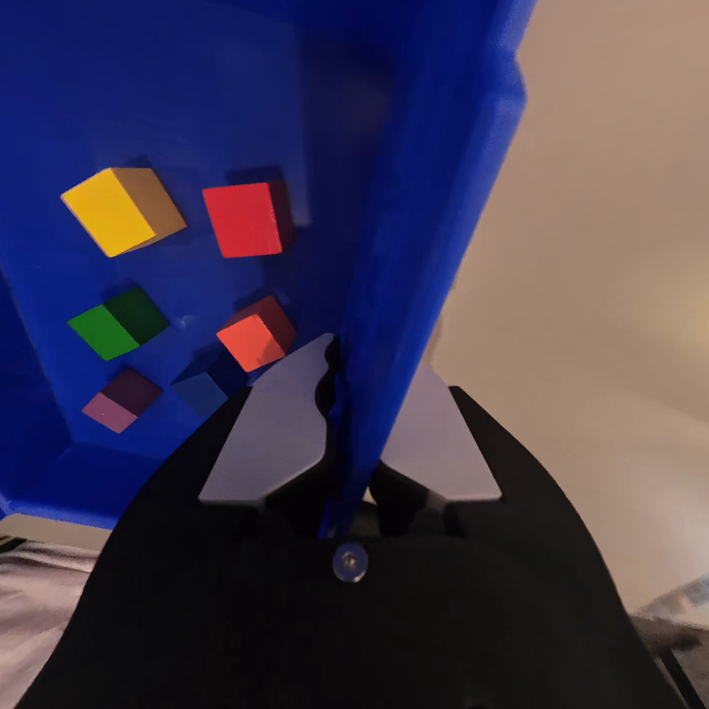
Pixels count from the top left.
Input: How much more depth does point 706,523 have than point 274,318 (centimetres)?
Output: 9.2cm
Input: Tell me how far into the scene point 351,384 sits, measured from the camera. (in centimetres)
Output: 9.7cm
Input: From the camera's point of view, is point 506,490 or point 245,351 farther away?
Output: point 245,351
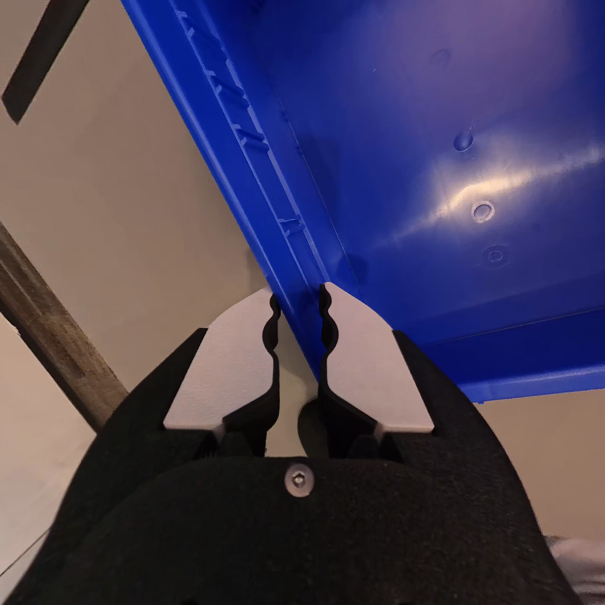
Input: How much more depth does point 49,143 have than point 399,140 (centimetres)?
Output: 9.3cm
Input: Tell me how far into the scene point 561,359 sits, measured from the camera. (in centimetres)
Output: 14.3cm
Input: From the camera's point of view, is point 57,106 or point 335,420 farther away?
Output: point 57,106
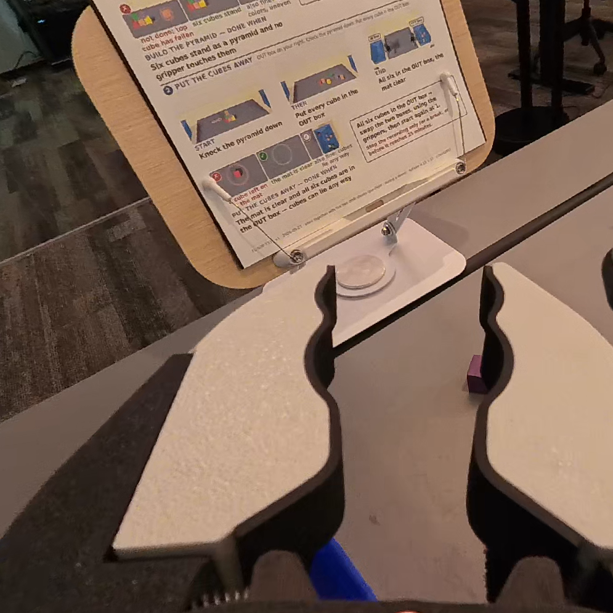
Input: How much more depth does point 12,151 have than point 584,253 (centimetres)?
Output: 366.3cm
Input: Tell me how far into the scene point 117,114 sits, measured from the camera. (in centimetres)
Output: 40.3cm
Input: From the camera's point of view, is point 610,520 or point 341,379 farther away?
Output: point 341,379
